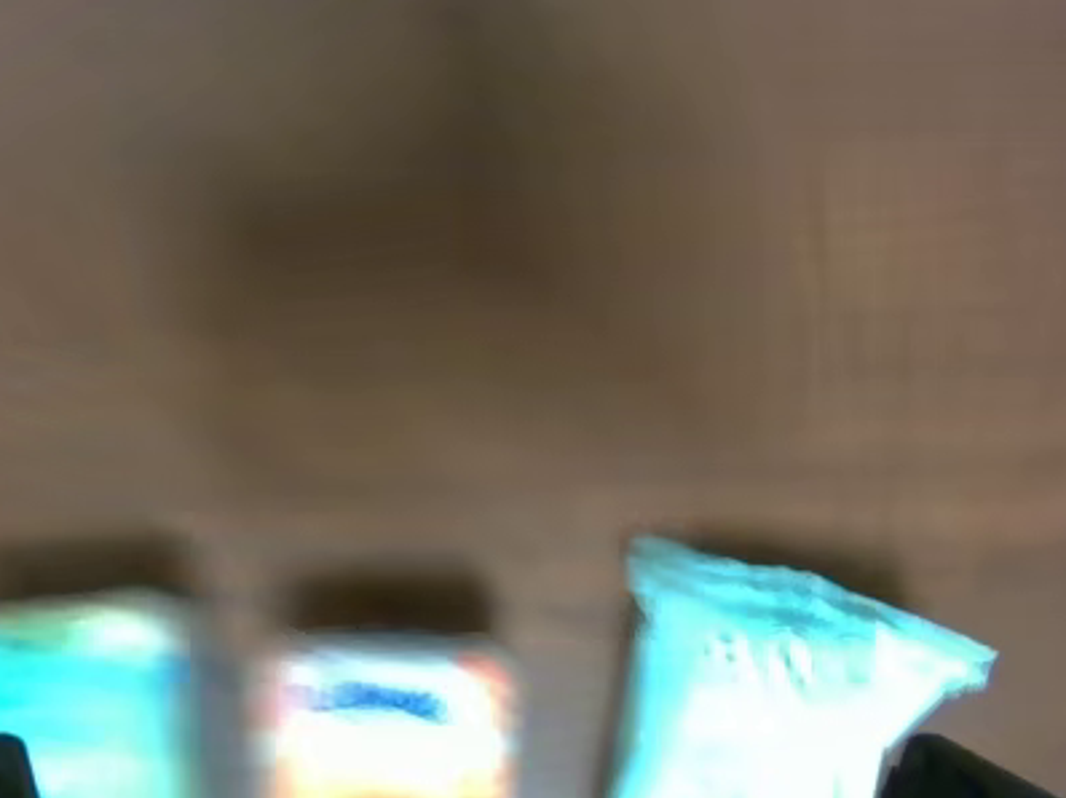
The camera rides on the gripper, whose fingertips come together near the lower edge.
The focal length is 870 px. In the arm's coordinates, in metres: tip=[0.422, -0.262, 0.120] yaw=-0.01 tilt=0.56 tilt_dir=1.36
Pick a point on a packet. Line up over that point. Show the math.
Packet: pixel (788, 676)
Spot straight below the gripper: (395, 677)
Offset right in the image ≈ 0.088 m
Offset up in the image ≈ 0.000 m
Image right, in the arm's axes = (cos(yaw), sin(yaw)) = (cos(-0.01), sin(-0.01)) = (1.000, -0.010)
Image up, in the arm's axes = (-sin(yaw), cos(yaw)) = (0.010, 1.000)
Move = offset right · image right + offset up · image up = 0.088 · (1.000, -0.010) + 0.000 · (0.010, 1.000) = (0.088, -0.001) m
Goal = tip + move = (0.422, -0.262) + (0.088, -0.001) = (0.510, -0.263) m
Length of the move = √(0.088² + (-0.001)²) = 0.088 m
Already lined up (within 0.02 m)? 0.088 ≥ 0.02, so no
